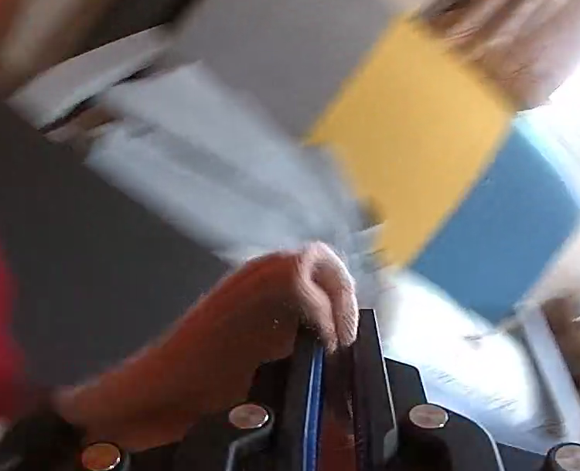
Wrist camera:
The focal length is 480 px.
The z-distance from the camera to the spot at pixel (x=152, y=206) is 54.2 centimeters.
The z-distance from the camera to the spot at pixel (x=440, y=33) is 107.4 centimeters.
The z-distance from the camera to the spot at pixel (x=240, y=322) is 11.5 centimeters.
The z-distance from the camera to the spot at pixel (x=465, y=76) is 100.1 centimeters.
